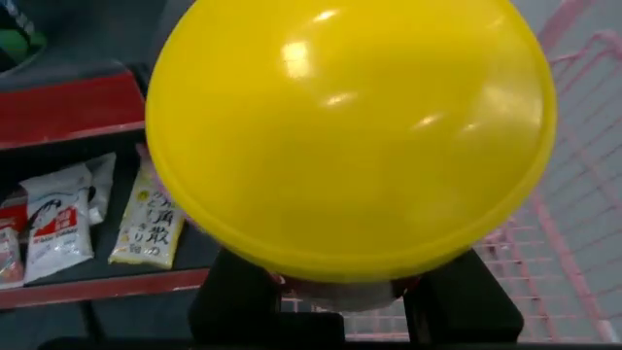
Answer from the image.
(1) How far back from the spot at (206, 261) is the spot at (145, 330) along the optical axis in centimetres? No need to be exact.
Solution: 36
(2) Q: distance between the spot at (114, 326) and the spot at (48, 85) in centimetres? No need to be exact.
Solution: 98
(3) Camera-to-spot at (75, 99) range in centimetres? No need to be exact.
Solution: 23
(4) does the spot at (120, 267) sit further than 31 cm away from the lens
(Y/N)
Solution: Y
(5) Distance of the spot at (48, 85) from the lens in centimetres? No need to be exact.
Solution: 23
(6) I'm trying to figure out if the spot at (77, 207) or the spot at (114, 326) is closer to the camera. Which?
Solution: spot at (77, 207)
